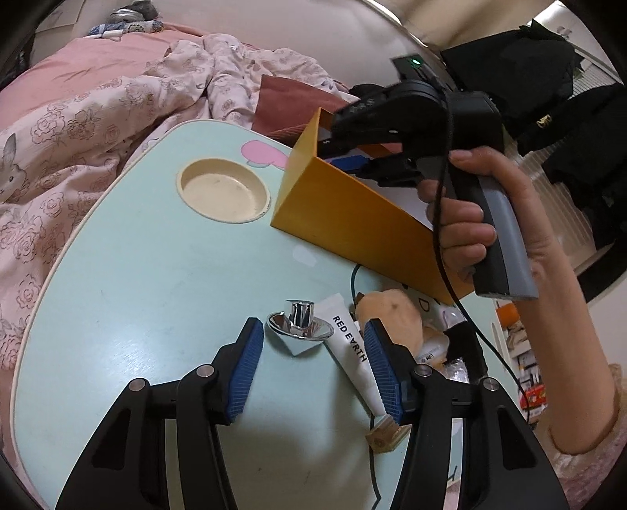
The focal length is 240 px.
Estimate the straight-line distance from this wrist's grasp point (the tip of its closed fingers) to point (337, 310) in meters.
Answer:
0.026

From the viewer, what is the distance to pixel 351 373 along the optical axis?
0.135 meters

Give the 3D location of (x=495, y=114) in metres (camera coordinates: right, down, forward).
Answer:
(0.106, -0.086, 0.089)

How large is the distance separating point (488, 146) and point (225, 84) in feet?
1.633

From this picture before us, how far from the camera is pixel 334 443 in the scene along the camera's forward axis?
10.8cm

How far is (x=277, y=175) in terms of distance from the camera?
0.215 meters

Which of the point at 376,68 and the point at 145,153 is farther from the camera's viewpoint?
the point at 376,68

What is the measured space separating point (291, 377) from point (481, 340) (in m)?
0.305

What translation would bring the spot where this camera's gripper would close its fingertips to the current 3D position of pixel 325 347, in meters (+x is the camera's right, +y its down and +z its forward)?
(0.008, 0.017, 0.013)

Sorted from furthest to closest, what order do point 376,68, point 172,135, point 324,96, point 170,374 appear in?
point 376,68, point 324,96, point 172,135, point 170,374

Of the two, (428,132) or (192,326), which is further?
(428,132)

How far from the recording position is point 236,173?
19.7cm

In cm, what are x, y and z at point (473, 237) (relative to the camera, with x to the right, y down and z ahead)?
(9.1, -1.5, 11.4)

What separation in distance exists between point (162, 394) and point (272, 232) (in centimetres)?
13.2

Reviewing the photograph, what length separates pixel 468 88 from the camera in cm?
73.8

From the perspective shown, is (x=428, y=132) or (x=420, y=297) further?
(x=420, y=297)

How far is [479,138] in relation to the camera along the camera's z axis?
0.105m

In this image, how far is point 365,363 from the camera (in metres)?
0.133

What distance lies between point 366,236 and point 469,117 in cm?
11.3

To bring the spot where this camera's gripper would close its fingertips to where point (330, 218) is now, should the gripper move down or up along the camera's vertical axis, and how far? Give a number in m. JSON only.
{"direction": "up", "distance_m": 0.066}

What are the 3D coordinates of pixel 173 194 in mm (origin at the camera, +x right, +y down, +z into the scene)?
(-95, -47, 141)

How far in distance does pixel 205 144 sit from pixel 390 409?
0.231 m

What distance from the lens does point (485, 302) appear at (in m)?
0.371

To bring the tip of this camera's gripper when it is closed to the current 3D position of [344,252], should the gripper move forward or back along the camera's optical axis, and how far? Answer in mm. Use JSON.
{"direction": "forward", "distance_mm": 62}

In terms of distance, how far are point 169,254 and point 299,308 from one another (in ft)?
0.259

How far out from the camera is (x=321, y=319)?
0.135m

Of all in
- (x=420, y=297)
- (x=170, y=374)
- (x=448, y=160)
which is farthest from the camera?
(x=420, y=297)
